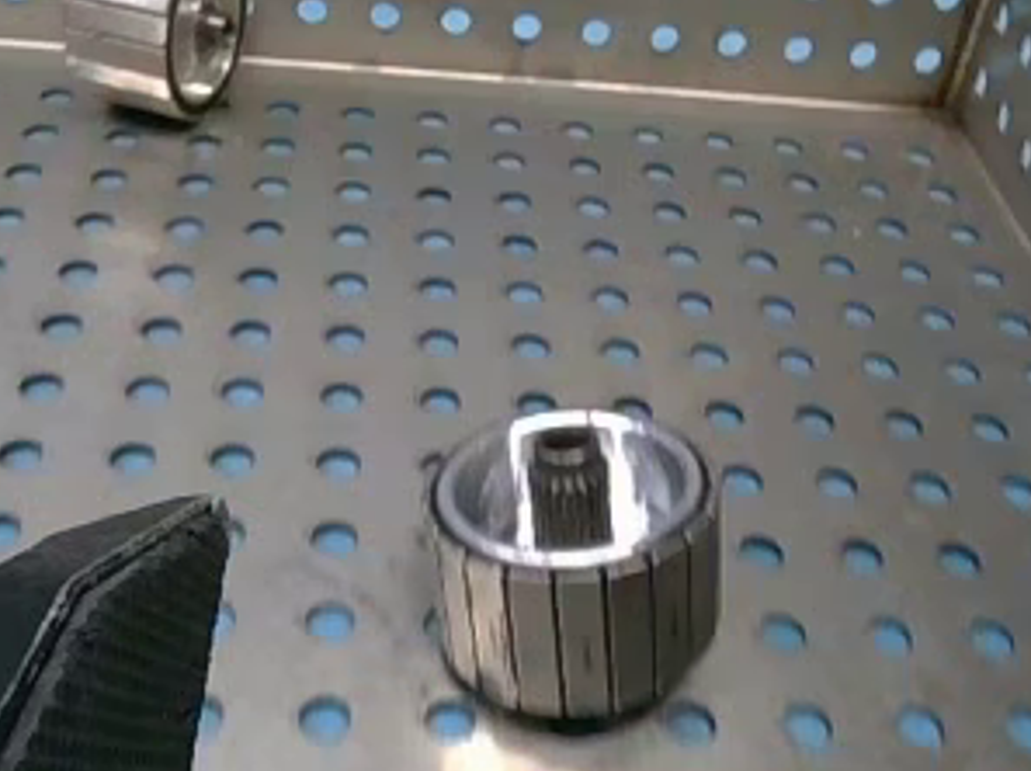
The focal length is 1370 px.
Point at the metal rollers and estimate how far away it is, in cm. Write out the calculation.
Position in the image: (574, 564)
Edges: (564, 410), (593, 724)
Span in pixels = √((593 - 564)² + (724 - 410)²) = 315 px
Physical span ≈ 3.8 cm
Depth = focal length · physical span / span in pixels = 1370 · 3.8 / 315 = 16.5 cm
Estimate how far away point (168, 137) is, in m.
0.250
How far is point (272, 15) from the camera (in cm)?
27.7
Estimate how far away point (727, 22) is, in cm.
28.8
